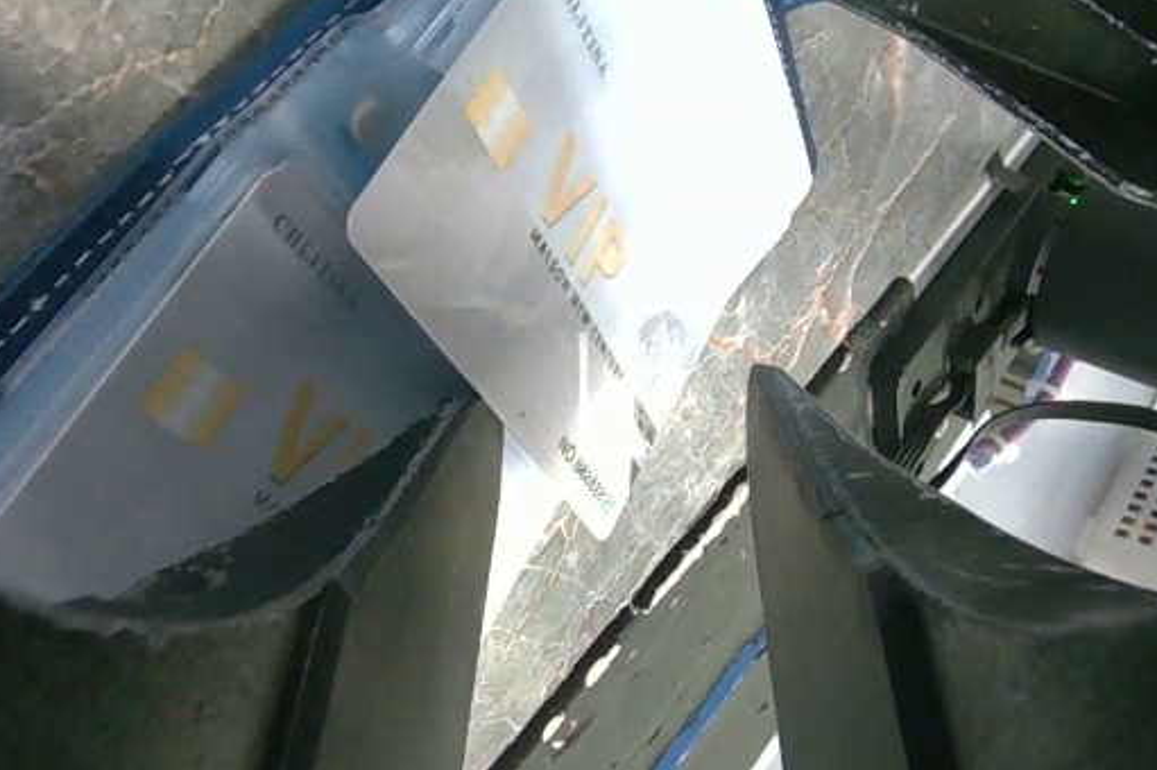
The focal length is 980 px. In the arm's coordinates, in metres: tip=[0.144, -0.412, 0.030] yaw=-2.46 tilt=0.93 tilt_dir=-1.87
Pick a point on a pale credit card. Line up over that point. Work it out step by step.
Pale credit card: at (571, 209)
Spot straight below the gripper: (573, 369)
Gap right in the image ≈ 0.000 m
Gap up in the image ≈ 0.027 m
Image right, in the arm's axes = (cos(yaw), sin(yaw)) = (cos(-2.46), sin(-2.46)) = (-0.777, -0.630)
Image up, in the arm's axes = (-sin(yaw), cos(yaw)) = (0.630, -0.777)
Move = gap right × image right + gap up × image up = 0.000 × (-0.777, -0.630) + 0.027 × (0.630, -0.777) = (0.017, -0.021) m
Goal = tip + move = (0.144, -0.412) + (0.017, -0.021) = (0.161, -0.433) m
Length of the move = √(0.017² + (-0.021)²) = 0.027 m
Lined up before the move (within 0.02 m)? 0.027 ≥ 0.02, so no
